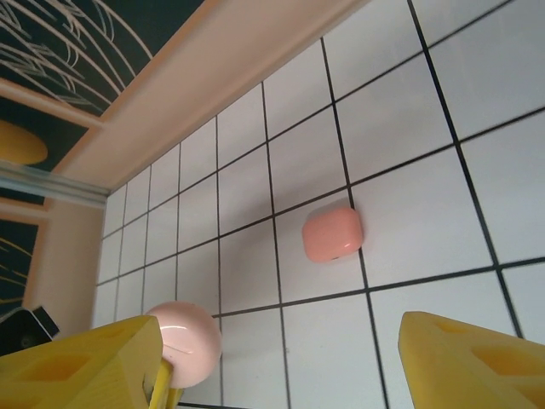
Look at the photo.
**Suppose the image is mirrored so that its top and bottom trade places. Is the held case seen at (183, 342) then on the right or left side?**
Left.

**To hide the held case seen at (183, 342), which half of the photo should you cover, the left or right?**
Left.

